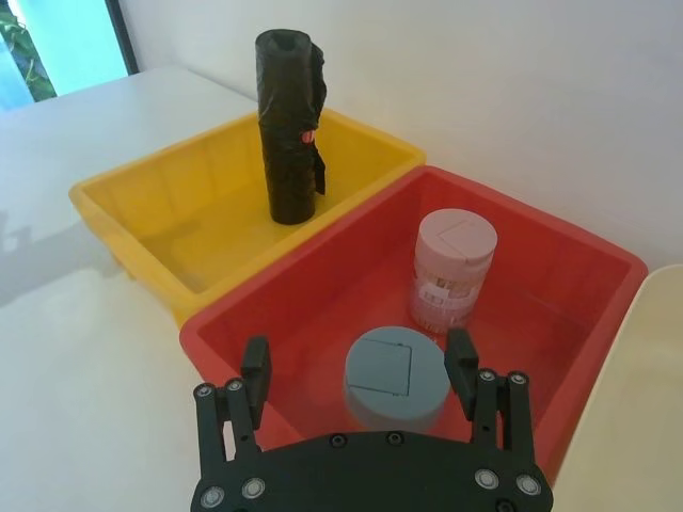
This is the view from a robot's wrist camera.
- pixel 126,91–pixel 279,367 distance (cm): 53.8
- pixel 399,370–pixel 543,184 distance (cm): 26.7
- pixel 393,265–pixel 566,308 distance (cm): 13.7
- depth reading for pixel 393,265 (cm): 35.6
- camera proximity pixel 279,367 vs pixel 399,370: pixel 399,370
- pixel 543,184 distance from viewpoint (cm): 37.6
